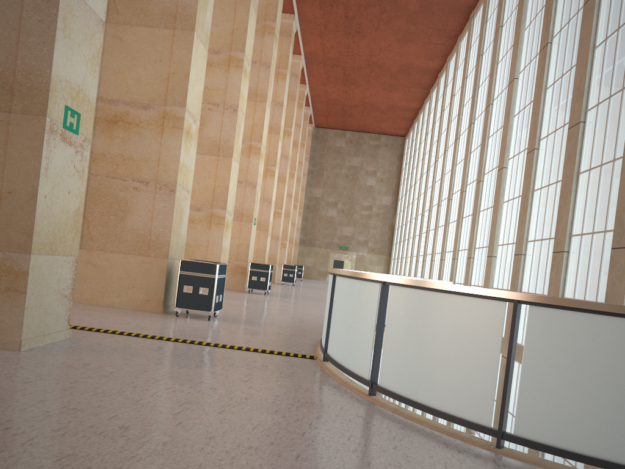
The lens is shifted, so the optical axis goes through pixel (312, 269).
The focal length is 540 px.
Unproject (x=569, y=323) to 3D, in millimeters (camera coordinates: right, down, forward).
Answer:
(2692, 565, 5651)

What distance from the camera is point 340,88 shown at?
4738 centimetres

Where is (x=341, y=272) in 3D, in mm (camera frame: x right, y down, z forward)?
(500, 47, 9322)

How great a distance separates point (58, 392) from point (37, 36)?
5359 mm

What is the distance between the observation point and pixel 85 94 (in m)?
9.11

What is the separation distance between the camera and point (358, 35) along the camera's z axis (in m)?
36.2

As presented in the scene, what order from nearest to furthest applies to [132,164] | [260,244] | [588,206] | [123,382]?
[123,382] → [588,206] → [132,164] → [260,244]

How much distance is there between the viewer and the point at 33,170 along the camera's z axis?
8.06m

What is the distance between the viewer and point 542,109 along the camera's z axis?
17.8 m

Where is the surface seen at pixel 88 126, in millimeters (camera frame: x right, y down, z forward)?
(-3876, -2481, 9360)

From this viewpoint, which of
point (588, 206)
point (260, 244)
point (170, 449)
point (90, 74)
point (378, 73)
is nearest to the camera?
point (170, 449)

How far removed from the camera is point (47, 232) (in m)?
8.46

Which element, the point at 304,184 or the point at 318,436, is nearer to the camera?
the point at 318,436

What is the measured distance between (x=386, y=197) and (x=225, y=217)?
42414 mm

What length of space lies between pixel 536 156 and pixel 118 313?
13.8 m

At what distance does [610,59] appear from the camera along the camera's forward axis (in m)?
13.5

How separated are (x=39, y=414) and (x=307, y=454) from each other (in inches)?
106

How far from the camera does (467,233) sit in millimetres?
26389

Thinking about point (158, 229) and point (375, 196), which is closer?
point (158, 229)

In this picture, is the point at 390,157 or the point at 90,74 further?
the point at 390,157

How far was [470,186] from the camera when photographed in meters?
26.9

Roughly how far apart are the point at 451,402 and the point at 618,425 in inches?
69.9

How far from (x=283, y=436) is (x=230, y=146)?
17169 millimetres
